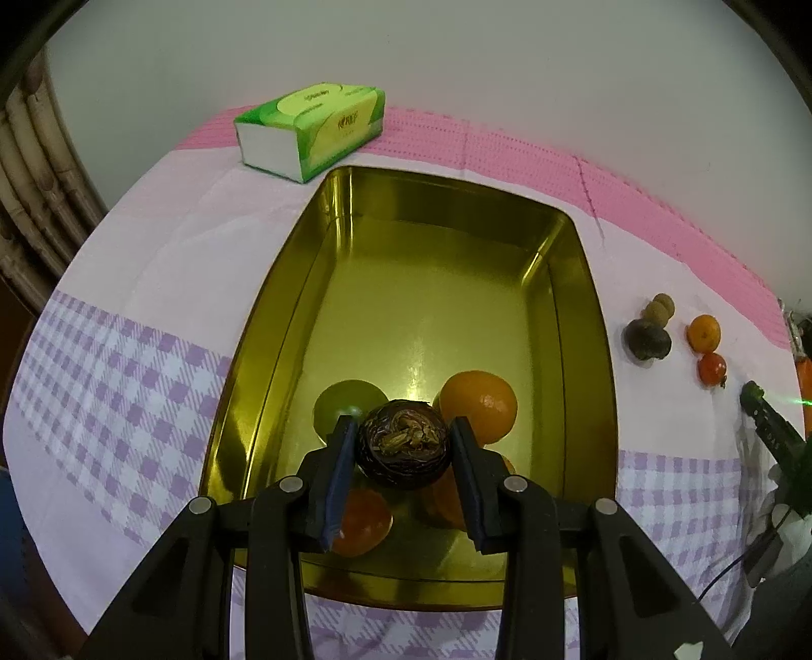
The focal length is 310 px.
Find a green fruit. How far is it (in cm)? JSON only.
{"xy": [348, 397], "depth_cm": 13.5}
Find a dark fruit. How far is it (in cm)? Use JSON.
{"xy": [401, 448], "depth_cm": 10.3}
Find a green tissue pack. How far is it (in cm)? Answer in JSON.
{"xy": [294, 136], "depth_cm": 20.9}
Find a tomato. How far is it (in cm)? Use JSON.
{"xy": [368, 516], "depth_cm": 11.7}
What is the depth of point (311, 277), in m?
0.196
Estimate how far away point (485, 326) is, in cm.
19.7
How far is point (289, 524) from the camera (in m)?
0.063
